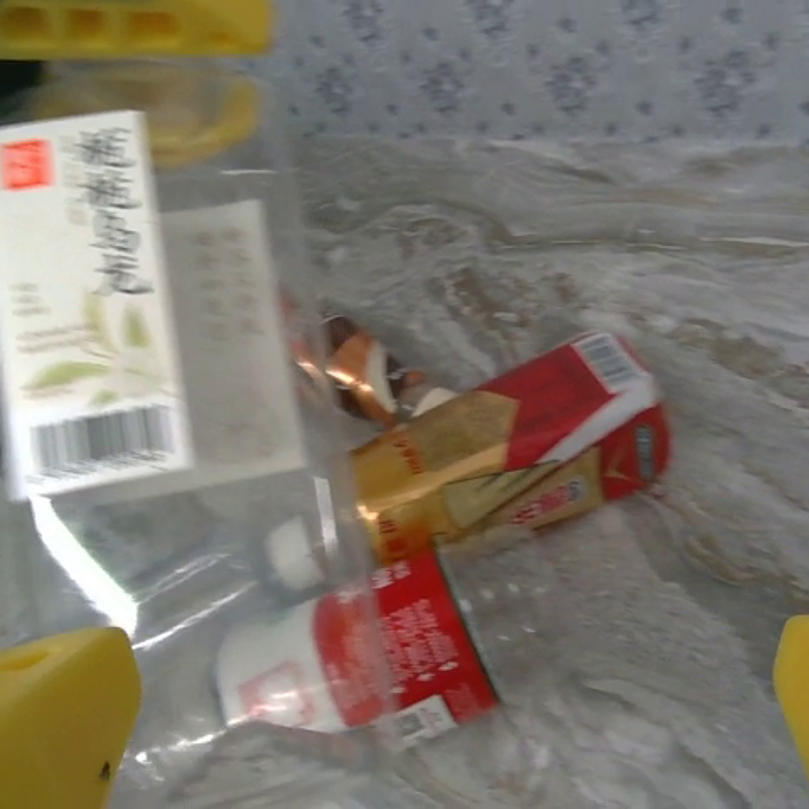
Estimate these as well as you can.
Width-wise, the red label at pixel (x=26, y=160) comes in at 1 centimetre.
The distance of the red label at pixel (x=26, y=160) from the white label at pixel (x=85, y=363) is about 5 centimetres.
